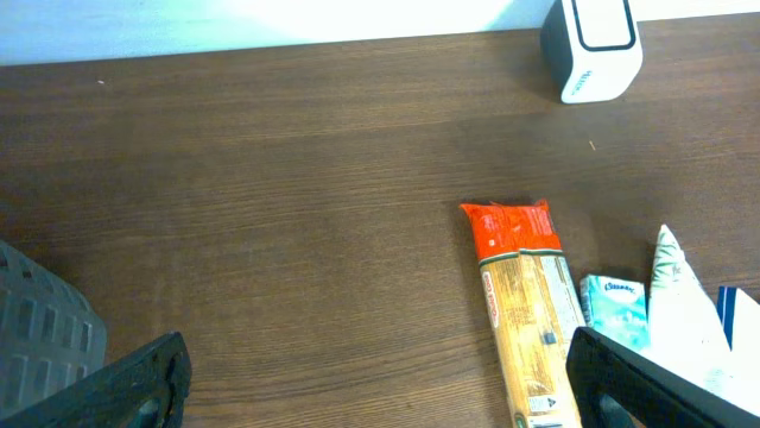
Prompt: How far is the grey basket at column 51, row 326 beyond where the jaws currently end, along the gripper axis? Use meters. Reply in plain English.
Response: In the gripper's forward direction, the gap from the tips to the grey basket at column 51, row 326 measures 0.121 meters.

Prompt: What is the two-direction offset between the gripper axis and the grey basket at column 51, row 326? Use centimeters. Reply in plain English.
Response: To center the grey basket at column 51, row 326 on the tool axis, the gripper moves 21.5 centimeters left and 10.3 centimeters down.

